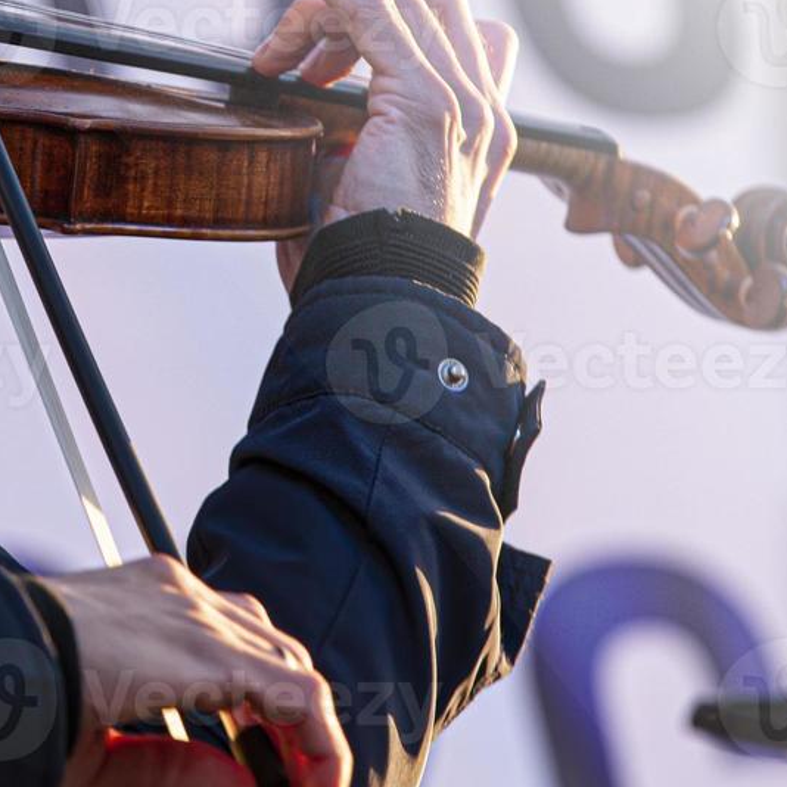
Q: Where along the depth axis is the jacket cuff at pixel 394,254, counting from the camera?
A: roughly 1057 mm
